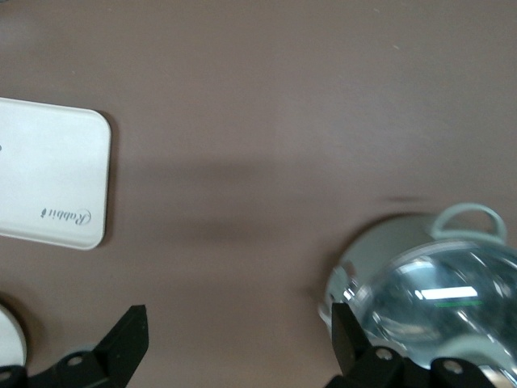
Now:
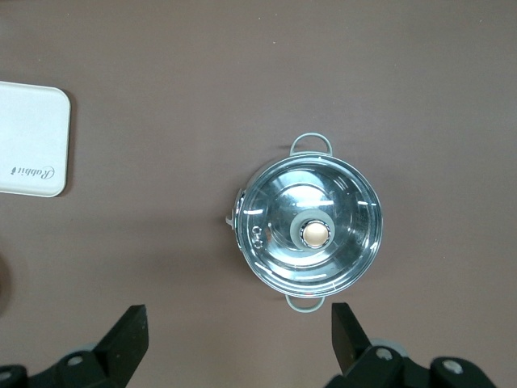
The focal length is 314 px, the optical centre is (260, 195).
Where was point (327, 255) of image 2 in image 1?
hidden
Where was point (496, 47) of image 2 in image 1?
out of view
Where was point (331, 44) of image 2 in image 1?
[489, 49]
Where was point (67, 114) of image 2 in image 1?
[106, 144]
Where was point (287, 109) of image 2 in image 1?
[409, 146]
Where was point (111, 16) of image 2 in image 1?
[166, 10]
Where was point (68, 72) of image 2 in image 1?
[108, 87]
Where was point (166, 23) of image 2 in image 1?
[241, 18]
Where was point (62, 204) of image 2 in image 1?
[101, 259]
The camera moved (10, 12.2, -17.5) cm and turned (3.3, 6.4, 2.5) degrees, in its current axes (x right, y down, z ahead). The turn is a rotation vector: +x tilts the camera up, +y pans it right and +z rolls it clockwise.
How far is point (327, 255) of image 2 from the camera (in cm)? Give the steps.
In image 1: hidden, so can't triangulate
Depth by eye ~ 59.3 cm
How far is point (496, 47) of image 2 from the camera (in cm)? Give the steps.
In image 1: out of view, so can't triangulate
Depth by eye ~ 62.0 cm
